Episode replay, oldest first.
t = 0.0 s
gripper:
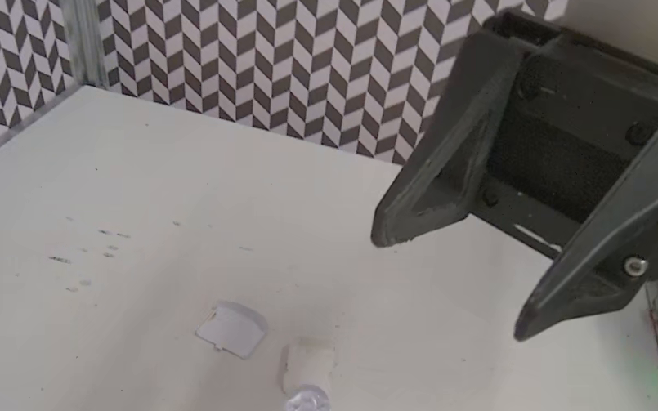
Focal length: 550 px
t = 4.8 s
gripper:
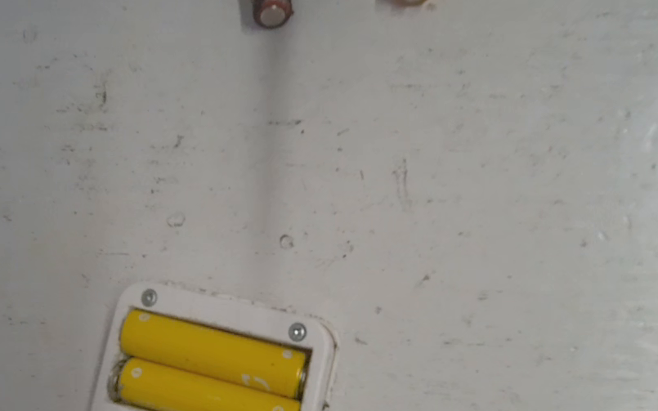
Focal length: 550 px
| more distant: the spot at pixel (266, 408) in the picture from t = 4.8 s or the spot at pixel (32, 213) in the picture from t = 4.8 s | the spot at pixel (32, 213) in the picture from t = 4.8 s |
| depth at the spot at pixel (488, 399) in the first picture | 422 millimetres |
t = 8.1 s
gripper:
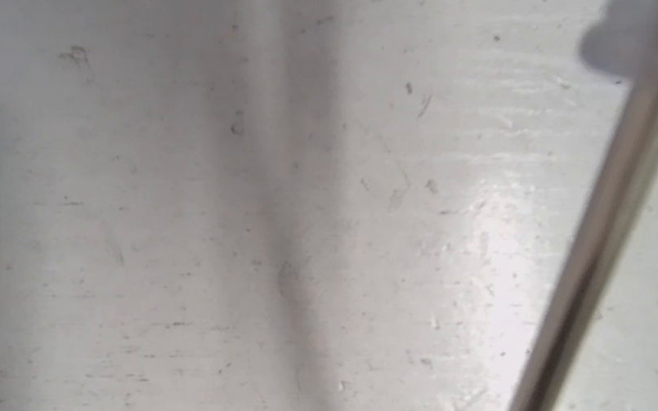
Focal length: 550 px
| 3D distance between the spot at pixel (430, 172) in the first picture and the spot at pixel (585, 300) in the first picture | 67 millimetres |
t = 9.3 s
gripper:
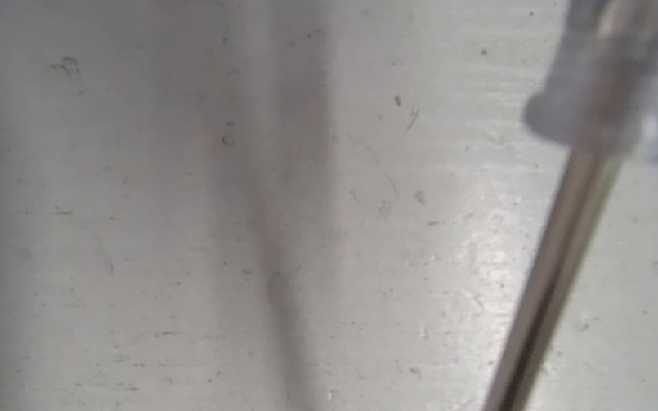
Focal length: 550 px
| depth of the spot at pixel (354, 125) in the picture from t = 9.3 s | 127 millimetres |
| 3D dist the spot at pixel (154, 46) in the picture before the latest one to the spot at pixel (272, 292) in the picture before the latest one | 57 millimetres |
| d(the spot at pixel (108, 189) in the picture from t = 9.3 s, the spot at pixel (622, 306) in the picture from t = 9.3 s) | 109 millimetres |
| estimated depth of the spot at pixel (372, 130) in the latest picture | 127 millimetres |
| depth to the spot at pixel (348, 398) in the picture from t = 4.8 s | 126 millimetres |
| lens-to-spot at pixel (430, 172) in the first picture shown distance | 198 millimetres |
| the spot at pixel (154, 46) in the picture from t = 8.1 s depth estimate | 127 millimetres |
